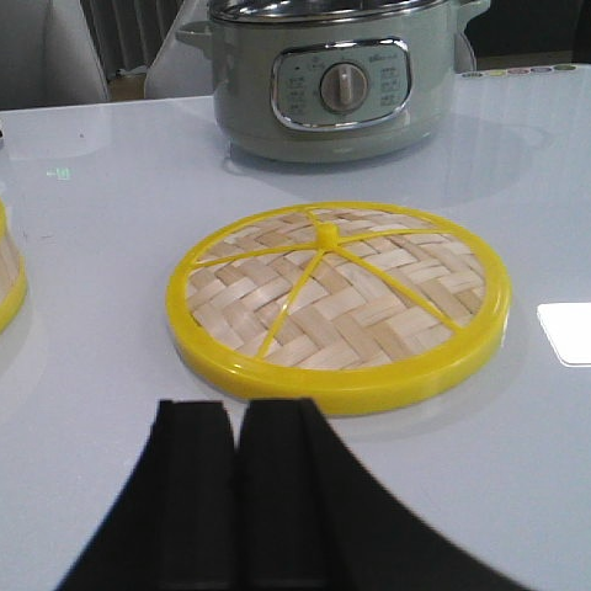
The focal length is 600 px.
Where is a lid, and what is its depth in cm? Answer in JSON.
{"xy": [361, 308], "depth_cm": 35.3}
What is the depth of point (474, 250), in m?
0.407
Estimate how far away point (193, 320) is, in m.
0.376
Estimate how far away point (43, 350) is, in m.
0.403
